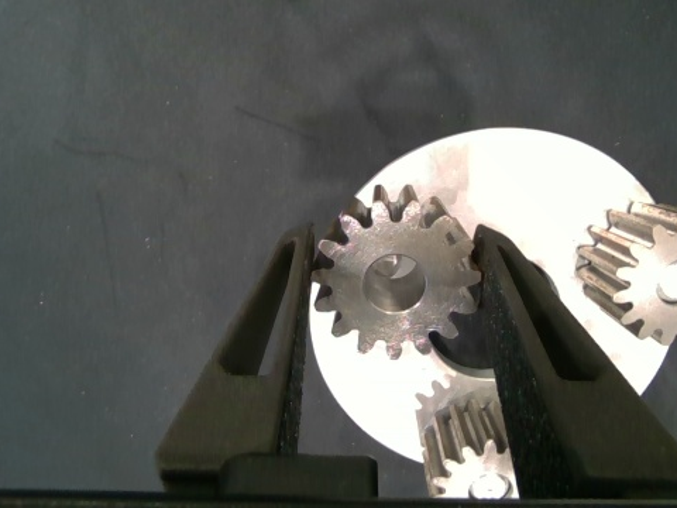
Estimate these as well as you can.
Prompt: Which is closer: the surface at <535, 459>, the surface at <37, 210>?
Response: the surface at <535, 459>

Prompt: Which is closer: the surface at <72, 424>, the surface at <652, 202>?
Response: the surface at <652, 202>

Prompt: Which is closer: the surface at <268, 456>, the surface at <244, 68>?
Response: the surface at <268, 456>

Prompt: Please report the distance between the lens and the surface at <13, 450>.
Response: approx. 7.9 in

